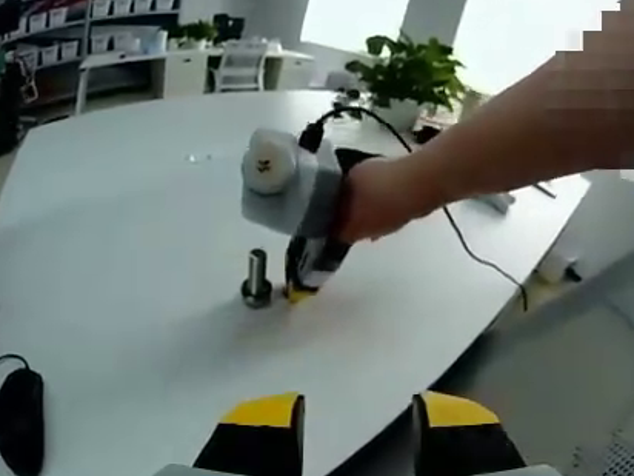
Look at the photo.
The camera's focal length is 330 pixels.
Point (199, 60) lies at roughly 258.6 cm from the camera.
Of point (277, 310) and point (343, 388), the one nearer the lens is point (343, 388).
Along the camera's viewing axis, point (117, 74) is 347.8 cm out.
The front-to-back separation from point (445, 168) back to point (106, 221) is 21.6 cm.
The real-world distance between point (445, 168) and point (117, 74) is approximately 488.4 cm.
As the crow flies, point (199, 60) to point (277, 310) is 301.5 cm.
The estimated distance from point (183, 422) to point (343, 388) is 15.9 cm.
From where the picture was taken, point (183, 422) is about 24.0 cm away.
